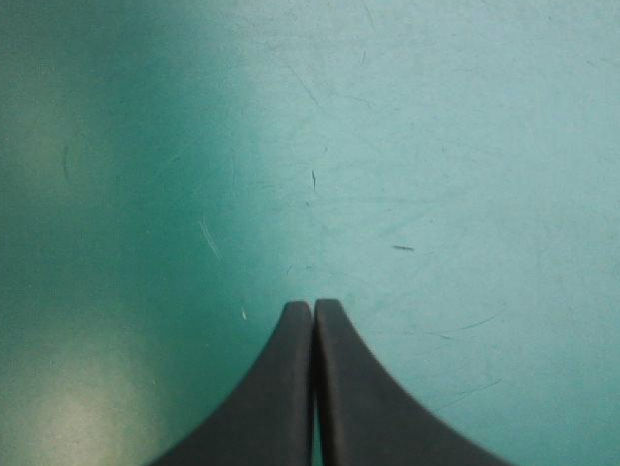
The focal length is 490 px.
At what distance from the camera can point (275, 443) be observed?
6.5 centimetres

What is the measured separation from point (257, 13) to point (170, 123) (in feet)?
0.234

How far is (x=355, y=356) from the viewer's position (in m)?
0.090

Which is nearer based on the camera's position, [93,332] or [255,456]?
[255,456]

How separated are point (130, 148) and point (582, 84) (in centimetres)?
21.5

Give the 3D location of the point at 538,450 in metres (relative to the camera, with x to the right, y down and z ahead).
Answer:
(0.088, 0.084, 0.197)

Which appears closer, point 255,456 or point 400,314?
point 255,456

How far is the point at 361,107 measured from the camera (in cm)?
23.0

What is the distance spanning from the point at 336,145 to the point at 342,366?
0.500 feet

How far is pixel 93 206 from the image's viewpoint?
21.5cm

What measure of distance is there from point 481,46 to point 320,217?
0.388 feet

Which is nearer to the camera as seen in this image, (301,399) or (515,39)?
(301,399)

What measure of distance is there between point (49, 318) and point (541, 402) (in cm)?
20.0

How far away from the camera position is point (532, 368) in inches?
8.03

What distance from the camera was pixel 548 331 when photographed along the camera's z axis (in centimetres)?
20.8

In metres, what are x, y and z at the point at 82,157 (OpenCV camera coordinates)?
(-0.102, -0.034, 0.220)

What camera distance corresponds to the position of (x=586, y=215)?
0.722ft

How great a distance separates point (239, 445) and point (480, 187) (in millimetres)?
185

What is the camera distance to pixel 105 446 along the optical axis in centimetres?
19.3

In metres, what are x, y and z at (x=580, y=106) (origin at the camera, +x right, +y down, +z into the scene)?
(0.128, -0.060, 0.233)

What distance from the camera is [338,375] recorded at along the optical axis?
0.277ft

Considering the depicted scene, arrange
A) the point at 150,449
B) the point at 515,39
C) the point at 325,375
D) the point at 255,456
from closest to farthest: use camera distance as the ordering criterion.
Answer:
the point at 255,456 → the point at 325,375 → the point at 150,449 → the point at 515,39

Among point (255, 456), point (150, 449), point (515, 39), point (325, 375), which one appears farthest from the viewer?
point (515, 39)
